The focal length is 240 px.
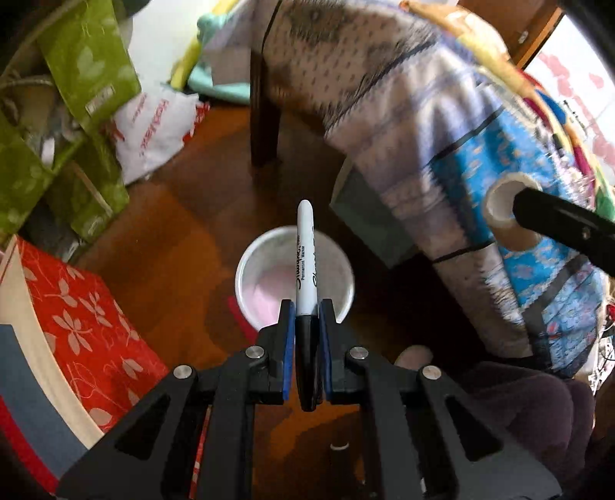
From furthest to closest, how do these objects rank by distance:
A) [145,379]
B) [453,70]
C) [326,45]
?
1. [145,379]
2. [326,45]
3. [453,70]

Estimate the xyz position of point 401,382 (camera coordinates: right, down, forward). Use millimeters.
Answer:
(31, 45, 65)

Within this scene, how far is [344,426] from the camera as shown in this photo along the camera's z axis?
454 millimetres

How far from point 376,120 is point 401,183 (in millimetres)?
80

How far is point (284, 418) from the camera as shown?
44.2 centimetres

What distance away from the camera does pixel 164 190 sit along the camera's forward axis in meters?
0.565

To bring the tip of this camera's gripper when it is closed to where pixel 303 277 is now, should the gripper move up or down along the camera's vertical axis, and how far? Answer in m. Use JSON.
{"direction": "up", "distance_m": 0.019}

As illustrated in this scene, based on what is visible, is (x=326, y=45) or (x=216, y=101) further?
(x=216, y=101)

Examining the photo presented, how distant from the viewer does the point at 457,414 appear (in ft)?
0.157

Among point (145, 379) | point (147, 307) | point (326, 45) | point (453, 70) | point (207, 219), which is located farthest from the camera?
point (207, 219)

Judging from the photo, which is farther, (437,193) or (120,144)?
(120,144)

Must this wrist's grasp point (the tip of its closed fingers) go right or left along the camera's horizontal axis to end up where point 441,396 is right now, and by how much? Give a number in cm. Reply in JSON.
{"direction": "right", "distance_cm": 4.1}

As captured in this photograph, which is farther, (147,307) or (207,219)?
(207,219)

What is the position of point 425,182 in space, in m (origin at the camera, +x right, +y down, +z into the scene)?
(0.132, -0.074, 0.236)

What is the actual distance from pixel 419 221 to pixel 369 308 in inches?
13.11

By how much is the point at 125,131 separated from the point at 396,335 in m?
0.908

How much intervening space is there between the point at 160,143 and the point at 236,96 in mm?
312

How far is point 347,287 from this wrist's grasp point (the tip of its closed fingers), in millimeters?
249

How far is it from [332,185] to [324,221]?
122 millimetres

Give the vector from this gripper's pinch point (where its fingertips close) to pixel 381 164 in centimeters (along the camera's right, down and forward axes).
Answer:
(8.7, -13.2, 12.4)

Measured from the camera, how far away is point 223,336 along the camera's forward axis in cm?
48.2

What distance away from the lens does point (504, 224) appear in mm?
82

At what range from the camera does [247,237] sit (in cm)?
56.8

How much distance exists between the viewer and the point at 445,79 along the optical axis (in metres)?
0.173

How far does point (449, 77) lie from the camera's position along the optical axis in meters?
0.170

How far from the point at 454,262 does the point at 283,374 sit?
0.916 ft

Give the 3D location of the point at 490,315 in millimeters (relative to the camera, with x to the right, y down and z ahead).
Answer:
(263, 97, 255)
